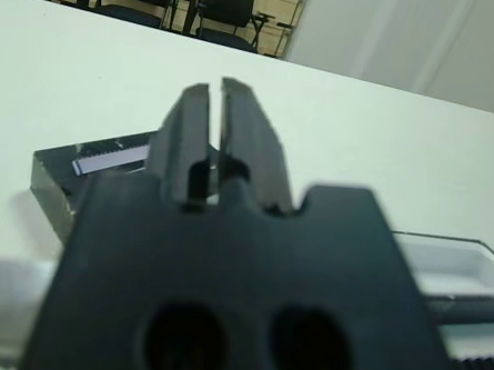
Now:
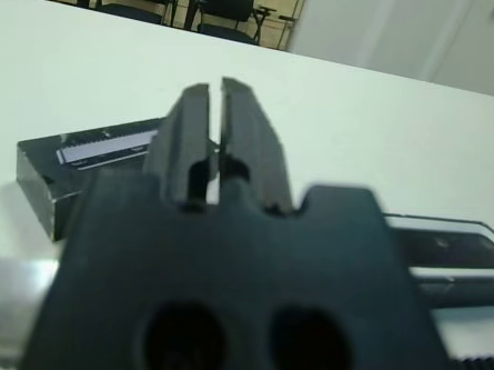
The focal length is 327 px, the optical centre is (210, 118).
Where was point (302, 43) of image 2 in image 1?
[299, 51]
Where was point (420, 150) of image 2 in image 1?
[418, 165]
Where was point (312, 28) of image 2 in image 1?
[310, 36]
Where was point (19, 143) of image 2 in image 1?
[35, 153]
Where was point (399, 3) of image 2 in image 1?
[395, 15]
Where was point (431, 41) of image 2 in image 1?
[426, 53]
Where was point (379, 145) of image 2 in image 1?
[378, 159]
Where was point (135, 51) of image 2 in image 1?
[140, 57]
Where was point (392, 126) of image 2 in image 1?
[391, 140]
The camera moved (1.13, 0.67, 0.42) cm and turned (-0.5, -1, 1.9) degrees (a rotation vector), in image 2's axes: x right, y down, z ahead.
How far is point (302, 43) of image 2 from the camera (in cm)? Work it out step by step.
Same point in image 1: (299, 51)
Lens distortion: small
Without the rotation = (299, 51) rotated by (0.5, 1, -1.9) degrees = (303, 45)
Parallax in y = 45 - 43 = 2 px, too small to triangulate
Depth by eye: about 280.7 cm
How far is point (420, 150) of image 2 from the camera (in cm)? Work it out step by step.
Same point in image 1: (418, 165)
Lens distortion: small
Without the rotation = (418, 165) rotated by (0.5, 1, -1.9) degrees = (427, 156)
Parallax in x = 427 - 420 = 7 px, too small to triangulate
Depth by eye: about 37.3 cm
